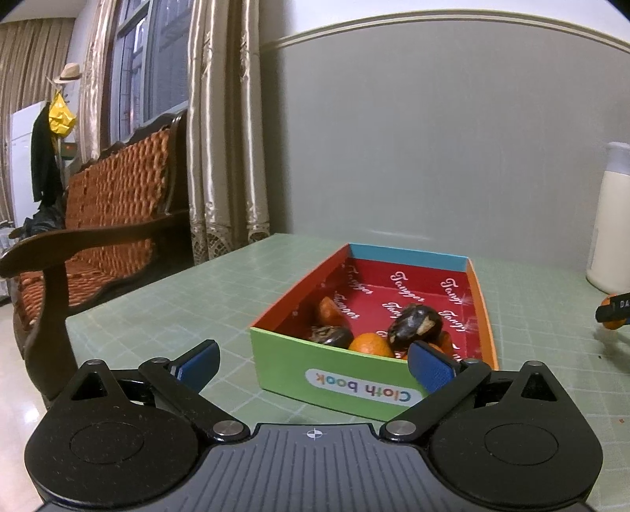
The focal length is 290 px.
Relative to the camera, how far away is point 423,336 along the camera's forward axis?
199 millimetres

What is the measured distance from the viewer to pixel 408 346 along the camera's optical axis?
203 millimetres

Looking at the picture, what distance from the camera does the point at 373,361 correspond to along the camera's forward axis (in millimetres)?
167

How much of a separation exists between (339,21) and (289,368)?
782mm

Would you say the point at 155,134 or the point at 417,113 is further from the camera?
the point at 155,134

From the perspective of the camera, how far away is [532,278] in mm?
412

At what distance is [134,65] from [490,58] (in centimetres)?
207.2

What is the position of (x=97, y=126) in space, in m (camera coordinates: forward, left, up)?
(1.295, 1.352, 0.909)

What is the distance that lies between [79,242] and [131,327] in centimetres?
38.8

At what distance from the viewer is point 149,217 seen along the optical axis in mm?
779

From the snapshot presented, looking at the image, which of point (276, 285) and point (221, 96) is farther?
point (221, 96)

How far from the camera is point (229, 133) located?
67.1cm

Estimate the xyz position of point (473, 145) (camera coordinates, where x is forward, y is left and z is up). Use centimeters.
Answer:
(49.5, -32.3, 25.6)

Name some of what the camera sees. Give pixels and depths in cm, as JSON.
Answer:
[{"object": "fruit box", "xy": [335, 374], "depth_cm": 18.1}]

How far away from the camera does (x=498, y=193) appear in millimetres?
497

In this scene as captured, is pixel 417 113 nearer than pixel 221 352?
No

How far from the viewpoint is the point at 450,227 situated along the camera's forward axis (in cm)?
57.3

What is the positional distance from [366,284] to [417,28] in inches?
22.90
